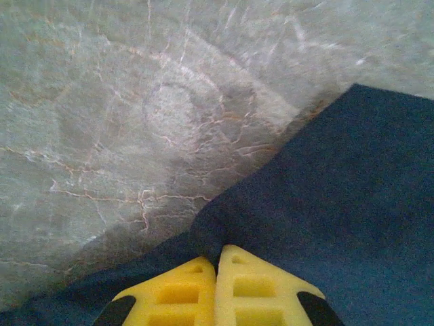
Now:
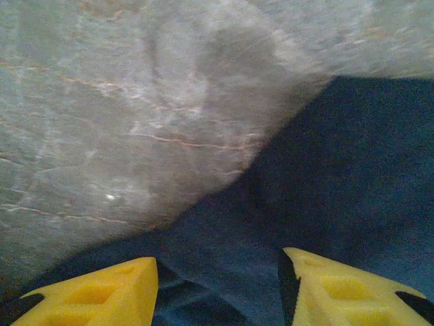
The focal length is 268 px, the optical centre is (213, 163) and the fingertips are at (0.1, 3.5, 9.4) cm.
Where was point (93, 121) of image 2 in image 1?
[20, 180]
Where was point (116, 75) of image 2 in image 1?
[38, 145]
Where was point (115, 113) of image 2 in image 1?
[38, 174]
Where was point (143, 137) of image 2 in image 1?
[61, 193]
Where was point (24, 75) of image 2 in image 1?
out of view
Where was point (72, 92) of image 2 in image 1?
[4, 158]
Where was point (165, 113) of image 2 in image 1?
[76, 174]
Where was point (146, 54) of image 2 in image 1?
[61, 130]
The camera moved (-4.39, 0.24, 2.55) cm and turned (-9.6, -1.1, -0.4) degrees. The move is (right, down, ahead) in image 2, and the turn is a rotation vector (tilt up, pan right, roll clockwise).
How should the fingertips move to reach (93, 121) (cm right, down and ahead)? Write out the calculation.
Same point in image 1: (20, 180)
Lens distortion: small
With the camera's turn undone = (20, 180) rotated by (9.6, 1.1, 0.4) degrees = (27, 134)
Parallax in x = 27 - 93 = -66 px
Pixels from centre = 27 - 213 = -186 px
Depth = (focal length * move right - pixels from centre * move ahead) / parallax = (268 * (-4.39) - (-186) * 2.55) / (-66) = (-1176.52 - (-474.3)) / (-66) = -702.22 / (-66) = 10.6 cm
Right of the camera = (x - centre x) * depth / focal length = (93 - 213) * 10.6 / 268 = -4.7 cm
Down from the camera = (y - centre y) * depth / focal length = (121 - 163) * 10.6 / 268 = -1.7 cm
From the fingertips = (right, down, depth) - fingertips = (-4.7, -1.7, 10.6) - (0.1, 3.5, 9.4) = (-4.8, -5.2, 1.2) cm
Between the fingers? no
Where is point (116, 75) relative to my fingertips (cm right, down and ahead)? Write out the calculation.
Same point in image 1: (38, 145)
Lens distortion: small
With the camera's turn undone = (38, 145) rotated by (9.6, 1.1, 0.4) degrees = (41, 98)
Parallax in x = 41 - 116 = -75 px
Pixels from centre = 41 - 213 = -172 px
Depth = (focal length * move right - pixels from centre * move ahead) / parallax = (268 * (-4.39) - (-172) * 2.55) / (-75) = (-1176.52 - (-438.6)) / (-75) = -737.92 / (-75) = 9.8 cm
Right of the camera = (x - centre x) * depth / focal length = (116 - 213) * 9.8 / 268 = -3.5 cm
Down from the camera = (y - centre y) * depth / focal length = (75 - 163) * 9.8 / 268 = -3.2 cm
From the fingertips = (right, down, depth) - fingertips = (-3.5, -3.2, 9.8) - (0.1, 3.5, 9.4) = (-3.6, -6.7, 0.4) cm
Between the fingers? no
